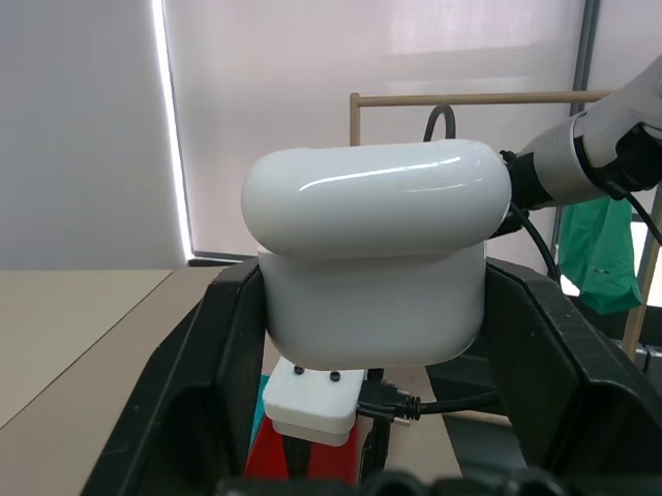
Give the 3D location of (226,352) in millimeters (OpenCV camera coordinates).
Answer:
(-16, 16, 64)

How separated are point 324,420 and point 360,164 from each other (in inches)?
6.20

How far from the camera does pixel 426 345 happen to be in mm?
90

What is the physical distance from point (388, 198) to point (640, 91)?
0.874 ft

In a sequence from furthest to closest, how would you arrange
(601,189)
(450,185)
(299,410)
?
(601,189), (299,410), (450,185)

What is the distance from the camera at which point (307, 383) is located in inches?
8.11

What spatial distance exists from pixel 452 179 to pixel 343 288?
0.032 metres

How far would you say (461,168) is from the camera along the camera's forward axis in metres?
0.074

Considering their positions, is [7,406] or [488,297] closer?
[488,297]

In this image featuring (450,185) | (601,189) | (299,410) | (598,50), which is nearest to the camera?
(450,185)

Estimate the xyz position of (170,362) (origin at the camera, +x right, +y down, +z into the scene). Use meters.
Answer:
(-0.025, 0.018, 0.064)

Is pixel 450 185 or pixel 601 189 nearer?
pixel 450 185

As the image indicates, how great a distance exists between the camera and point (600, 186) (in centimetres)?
28.3

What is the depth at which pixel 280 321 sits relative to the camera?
91 mm

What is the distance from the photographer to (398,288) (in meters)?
0.087

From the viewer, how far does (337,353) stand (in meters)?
0.091

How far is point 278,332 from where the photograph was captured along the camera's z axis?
0.092m

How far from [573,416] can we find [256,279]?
0.062 meters

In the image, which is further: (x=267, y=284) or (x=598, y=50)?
(x=598, y=50)

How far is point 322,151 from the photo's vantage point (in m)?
0.081

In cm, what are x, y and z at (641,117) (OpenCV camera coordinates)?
(19.1, -8.1, 24.8)

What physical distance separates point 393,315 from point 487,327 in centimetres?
2.1
